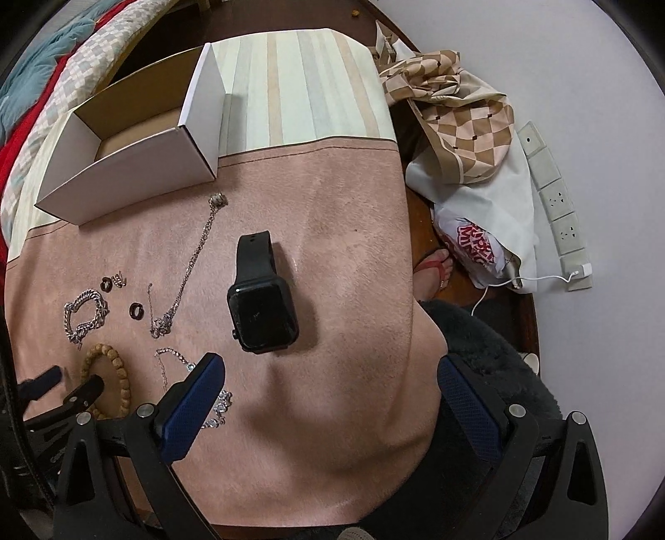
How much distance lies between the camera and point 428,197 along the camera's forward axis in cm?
62.0

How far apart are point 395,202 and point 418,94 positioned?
0.461 meters

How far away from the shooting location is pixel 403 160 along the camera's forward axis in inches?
26.24

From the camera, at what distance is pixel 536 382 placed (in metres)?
0.159

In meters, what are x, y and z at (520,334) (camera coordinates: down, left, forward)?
(0.158, -0.582, 0.614)

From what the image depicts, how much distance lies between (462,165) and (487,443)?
1.774 feet

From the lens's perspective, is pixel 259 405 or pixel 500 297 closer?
pixel 259 405

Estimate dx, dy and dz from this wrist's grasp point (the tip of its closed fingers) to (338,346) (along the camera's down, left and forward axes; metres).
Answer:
(0.007, -0.004, 0.041)

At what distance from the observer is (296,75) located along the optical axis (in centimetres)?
20.4

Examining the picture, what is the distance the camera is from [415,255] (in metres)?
0.648

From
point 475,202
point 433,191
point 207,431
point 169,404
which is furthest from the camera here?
point 433,191

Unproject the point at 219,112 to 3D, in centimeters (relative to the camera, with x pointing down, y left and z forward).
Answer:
(-15.4, 10.0, 17.8)

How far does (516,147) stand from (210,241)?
2.370 ft

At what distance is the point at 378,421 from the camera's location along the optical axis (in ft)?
0.527

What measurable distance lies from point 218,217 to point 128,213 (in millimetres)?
100

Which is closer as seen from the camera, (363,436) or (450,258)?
(363,436)

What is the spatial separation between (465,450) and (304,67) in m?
0.386

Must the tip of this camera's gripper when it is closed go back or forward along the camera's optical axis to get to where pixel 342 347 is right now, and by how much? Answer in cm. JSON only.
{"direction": "forward", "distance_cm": 4.1}

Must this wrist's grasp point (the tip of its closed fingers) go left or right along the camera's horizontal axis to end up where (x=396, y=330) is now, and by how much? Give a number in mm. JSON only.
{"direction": "right", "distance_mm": 46}

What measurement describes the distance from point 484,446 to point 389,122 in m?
0.251

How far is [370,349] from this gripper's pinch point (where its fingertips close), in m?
0.051

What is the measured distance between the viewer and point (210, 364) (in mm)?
96

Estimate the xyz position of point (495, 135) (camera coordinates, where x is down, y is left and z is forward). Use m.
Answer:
(-0.348, -0.389, 0.438)

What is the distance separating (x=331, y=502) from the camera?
5.76 inches

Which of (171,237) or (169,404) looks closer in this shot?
(169,404)

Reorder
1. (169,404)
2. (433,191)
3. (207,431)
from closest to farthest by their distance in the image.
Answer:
1. (169,404)
2. (207,431)
3. (433,191)

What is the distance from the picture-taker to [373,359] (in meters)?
0.171
